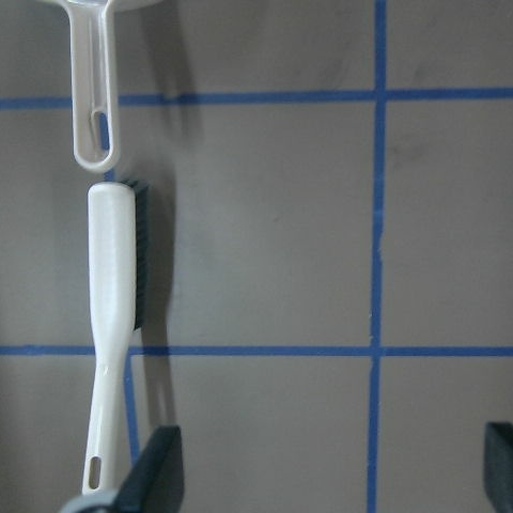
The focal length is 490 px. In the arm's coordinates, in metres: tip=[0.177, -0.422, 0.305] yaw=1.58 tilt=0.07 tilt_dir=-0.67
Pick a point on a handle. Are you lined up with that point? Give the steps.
Handle: pixel (91, 18)
Going straight down, the gripper lands at: (322, 270)
Gap right in the picture ~ -0.170 m
Gap up in the picture ~ 0.205 m
Picture right, in the arm's axes = (cos(yaw), sin(yaw)) = (cos(1.58), sin(1.58)) = (-0.009, 1.000)
Picture up, in the arm's axes = (-sin(yaw), cos(yaw)) = (-1.000, -0.009)
Move = gap right * picture right + gap up * picture up = -0.170 * (-0.009, 1.000) + 0.205 * (-1.000, -0.009) = (-0.203, -0.172) m
Target = tip + move = (0.177, -0.422) + (-0.203, -0.172) = (-0.026, -0.594) m
Length of the move = sqrt((-0.203)**2 + (-0.172)**2) = 0.266 m
Lined up (within 0.02 m)? 0.266 >= 0.02, so no
